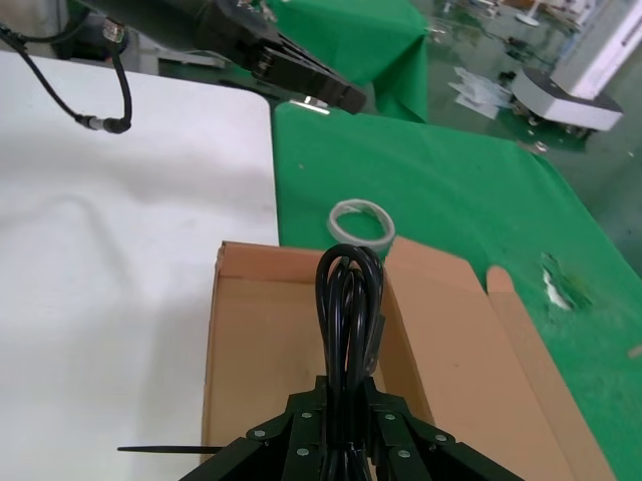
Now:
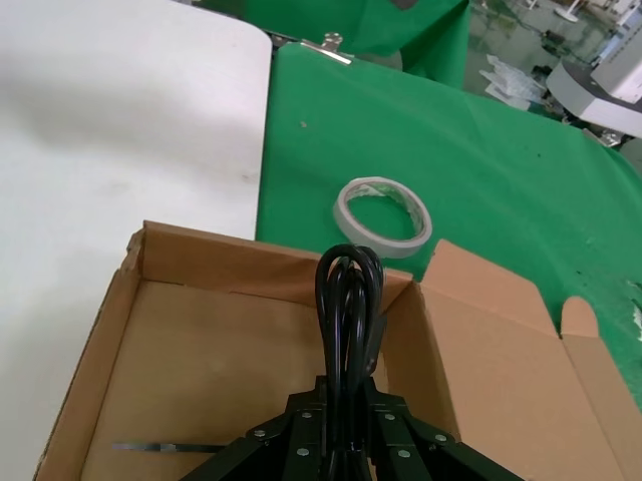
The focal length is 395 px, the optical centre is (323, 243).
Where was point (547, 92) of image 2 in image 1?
[513, 97]
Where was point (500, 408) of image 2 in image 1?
[435, 329]
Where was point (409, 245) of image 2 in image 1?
[379, 242]
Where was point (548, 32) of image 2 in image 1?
[510, 39]
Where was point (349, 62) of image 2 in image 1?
[328, 113]
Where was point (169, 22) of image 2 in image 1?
[195, 100]
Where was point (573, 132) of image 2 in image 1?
[508, 146]
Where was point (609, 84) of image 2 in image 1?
[567, 85]
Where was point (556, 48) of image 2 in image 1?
[519, 53]
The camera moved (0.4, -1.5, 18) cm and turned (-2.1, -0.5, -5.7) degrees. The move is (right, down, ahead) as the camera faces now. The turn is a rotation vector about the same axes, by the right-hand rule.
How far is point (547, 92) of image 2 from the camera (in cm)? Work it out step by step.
Same point in image 1: (513, 97)
Lens distortion: small
Corrected for the turn = (513, 97) rotated by (2.1, 0.5, 5.7) degrees = (534, 100)
Shift in x = 534 - 547 = -13 px
Pixels from centre = 534 - 323 = 211 px
Depth = (focal length × move right - pixels from centre × move ahead) / shift = (395 × 0.4 - 211 × 18) / (-13) = (158 - 3798) / (-13) = -3640 / (-13) = 280.0 cm
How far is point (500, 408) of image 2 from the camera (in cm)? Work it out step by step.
Same point in image 1: (435, 329)
Lens distortion: small
Corrected for the turn = (435, 329) rotated by (2.1, 0.5, 5.7) degrees = (430, 325)
Shift in y = 325 - 408 = -83 px
Pixels from centre = 325 - 243 = 82 px
Depth = (focal length × move down - pixels from centre × move ahead) / shift = (395 × (-1.5) - 82 × 18) / (-83) = (-592.5 - 1476) / (-83) = -2068.5 / (-83) = 24.9 cm
